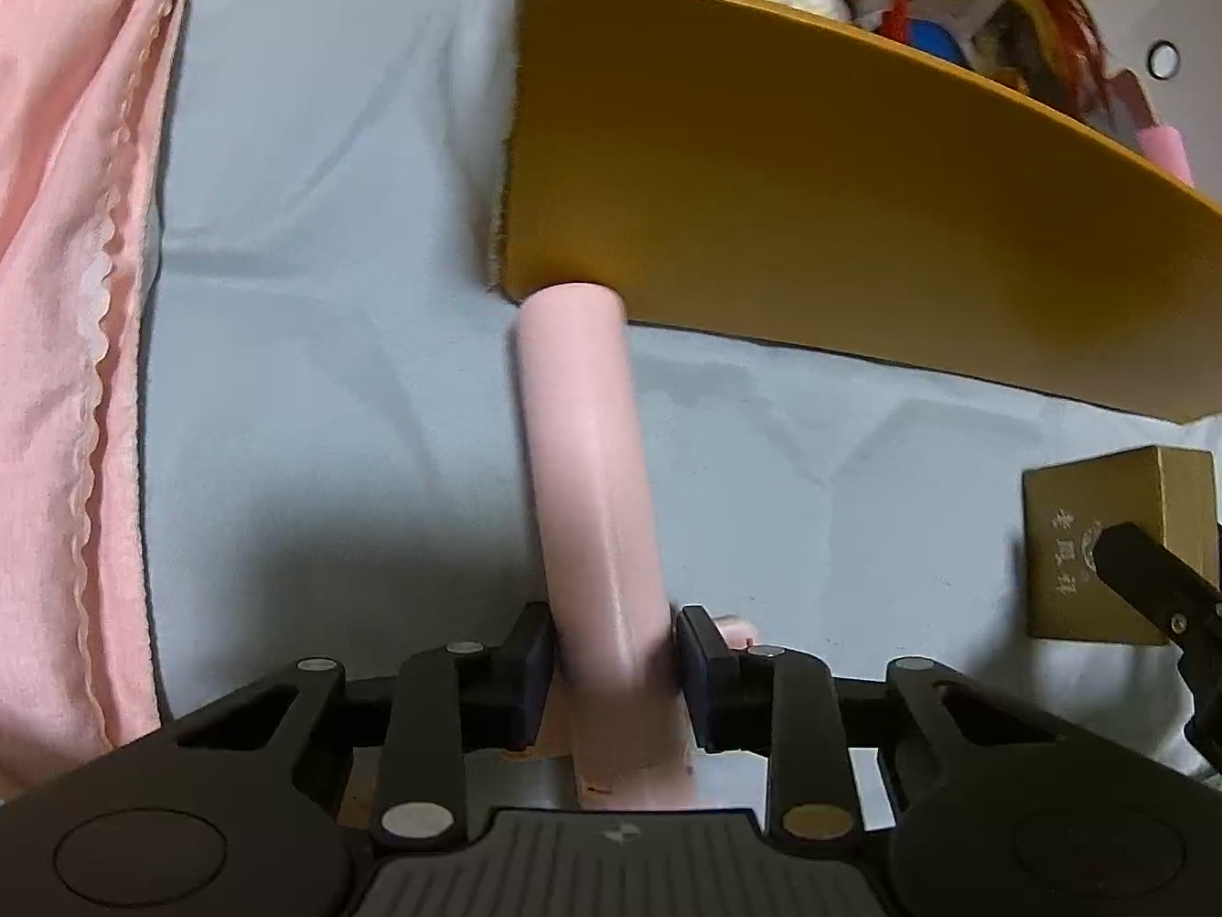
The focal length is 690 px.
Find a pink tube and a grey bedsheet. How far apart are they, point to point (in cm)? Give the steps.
Pink tube: pixel (583, 432), depth ≈ 15.5 cm
Grey bedsheet: pixel (334, 469), depth ≈ 17.1 cm
Offset across the image ≈ 6.8 cm
Depth offset = 17.1 − 15.5 = 1.6 cm
Total distance = √(offset across the image² + depth offset²) = √(6.8² + 1.6²) = 7.0 cm
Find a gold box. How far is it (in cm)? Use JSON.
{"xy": [1163, 490], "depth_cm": 15.2}
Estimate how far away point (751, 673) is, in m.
0.107
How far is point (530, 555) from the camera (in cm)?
17.8
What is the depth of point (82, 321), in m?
0.142
